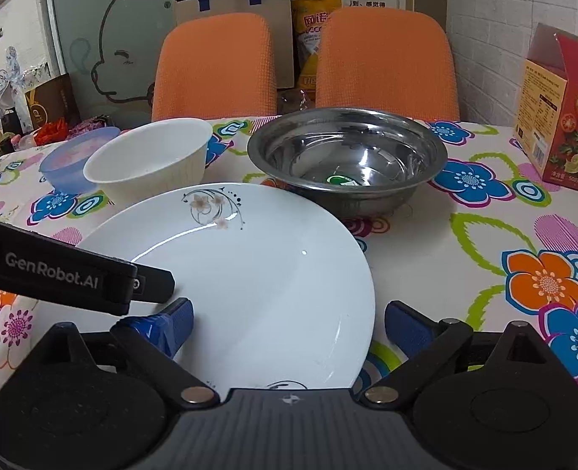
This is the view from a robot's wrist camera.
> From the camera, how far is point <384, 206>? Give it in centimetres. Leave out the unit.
19.4
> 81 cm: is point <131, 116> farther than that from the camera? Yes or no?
yes
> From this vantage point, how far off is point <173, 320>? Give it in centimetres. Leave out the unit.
11.4
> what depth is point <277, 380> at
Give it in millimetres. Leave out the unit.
126
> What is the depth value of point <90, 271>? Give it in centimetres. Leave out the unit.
9.2
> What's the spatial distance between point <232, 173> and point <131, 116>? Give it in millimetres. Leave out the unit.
1441
